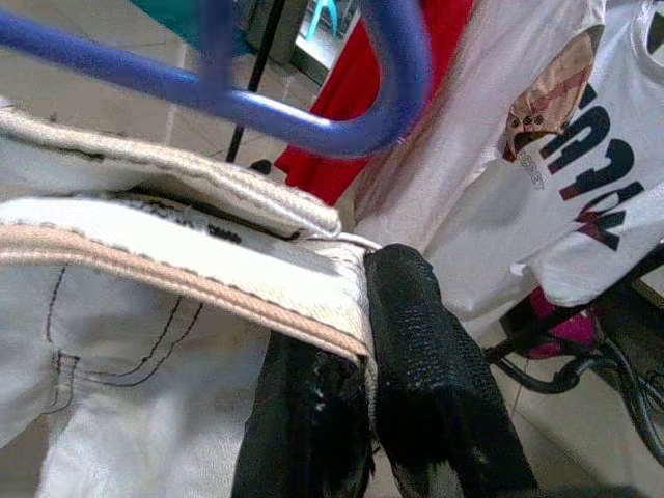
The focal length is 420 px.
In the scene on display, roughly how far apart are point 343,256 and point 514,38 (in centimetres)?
63.4

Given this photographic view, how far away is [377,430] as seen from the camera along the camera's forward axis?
0.204 feet

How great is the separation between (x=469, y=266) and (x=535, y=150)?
0.749 ft

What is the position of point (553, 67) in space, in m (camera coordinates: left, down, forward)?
(-0.273, -0.219, 0.516)

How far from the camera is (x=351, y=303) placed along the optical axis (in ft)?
0.222

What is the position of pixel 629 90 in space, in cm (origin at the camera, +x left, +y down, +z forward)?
(-40.2, -20.9, 56.4)

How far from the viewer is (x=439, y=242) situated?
0.793 meters

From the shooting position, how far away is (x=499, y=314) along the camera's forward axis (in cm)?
75.2

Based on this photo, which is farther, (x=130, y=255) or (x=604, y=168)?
(x=604, y=168)

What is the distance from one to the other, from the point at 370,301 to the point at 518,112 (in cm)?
56.4

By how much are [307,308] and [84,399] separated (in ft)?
0.323

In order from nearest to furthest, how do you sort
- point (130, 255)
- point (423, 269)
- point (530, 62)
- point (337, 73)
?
point (130, 255) < point (423, 269) < point (530, 62) < point (337, 73)

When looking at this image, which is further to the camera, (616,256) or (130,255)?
(616,256)

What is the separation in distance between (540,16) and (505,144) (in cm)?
17.1

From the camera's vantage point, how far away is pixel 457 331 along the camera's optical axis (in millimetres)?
66

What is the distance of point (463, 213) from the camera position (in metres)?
0.735

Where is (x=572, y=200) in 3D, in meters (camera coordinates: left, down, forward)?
(-0.353, -0.064, 0.614)

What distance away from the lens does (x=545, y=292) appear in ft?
2.068

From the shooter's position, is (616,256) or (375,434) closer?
(375,434)

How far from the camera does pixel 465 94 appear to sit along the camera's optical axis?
644 millimetres

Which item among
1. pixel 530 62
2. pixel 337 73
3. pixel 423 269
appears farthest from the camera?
pixel 337 73

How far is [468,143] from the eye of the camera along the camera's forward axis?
641 mm

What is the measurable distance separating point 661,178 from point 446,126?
0.296 metres
